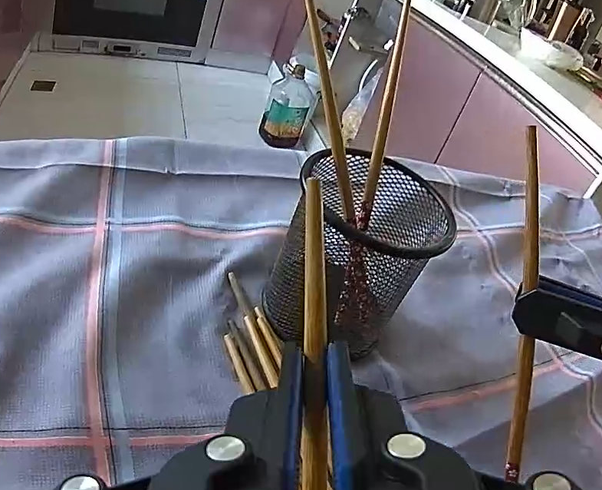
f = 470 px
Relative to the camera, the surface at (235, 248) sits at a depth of 32.0 centimeters.
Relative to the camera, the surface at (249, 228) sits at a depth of 34.0 centimeters.
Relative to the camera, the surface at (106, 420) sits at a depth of 20.3 centimeters.
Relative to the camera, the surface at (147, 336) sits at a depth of 24.7 centimeters.
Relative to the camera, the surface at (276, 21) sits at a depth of 228.1 centimeters.
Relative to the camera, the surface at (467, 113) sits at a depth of 105.9 centimeters.
